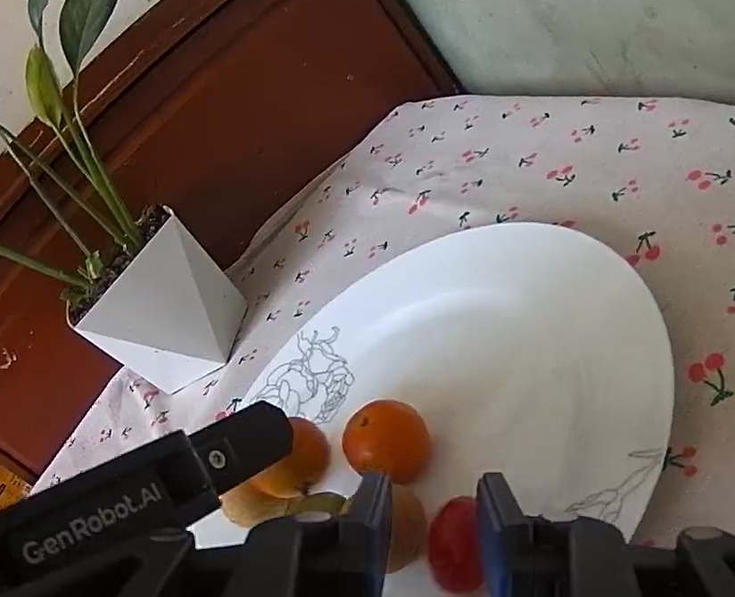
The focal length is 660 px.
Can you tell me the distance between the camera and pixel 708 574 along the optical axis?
0.228 feet

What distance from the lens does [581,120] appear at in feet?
1.049

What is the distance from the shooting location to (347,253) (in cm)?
38.9

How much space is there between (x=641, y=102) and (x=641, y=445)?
0.651ft

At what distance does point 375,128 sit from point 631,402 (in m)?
0.351

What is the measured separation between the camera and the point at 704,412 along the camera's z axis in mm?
177

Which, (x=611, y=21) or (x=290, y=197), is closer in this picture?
(x=611, y=21)

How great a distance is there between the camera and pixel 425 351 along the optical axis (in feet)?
0.894

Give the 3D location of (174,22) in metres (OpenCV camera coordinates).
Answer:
(-0.127, -0.178, 0.392)

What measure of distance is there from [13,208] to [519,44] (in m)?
0.350

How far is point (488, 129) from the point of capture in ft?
1.247

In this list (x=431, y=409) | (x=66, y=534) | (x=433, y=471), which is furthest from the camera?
(x=431, y=409)

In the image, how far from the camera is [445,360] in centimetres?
26.0

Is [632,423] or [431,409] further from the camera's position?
[431,409]

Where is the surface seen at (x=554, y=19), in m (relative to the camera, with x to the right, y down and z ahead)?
(0.111, -0.172, 0.370)

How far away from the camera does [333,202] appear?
447 mm

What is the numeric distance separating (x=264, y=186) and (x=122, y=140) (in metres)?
0.109

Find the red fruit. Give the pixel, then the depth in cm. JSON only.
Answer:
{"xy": [454, 545], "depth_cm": 18.3}
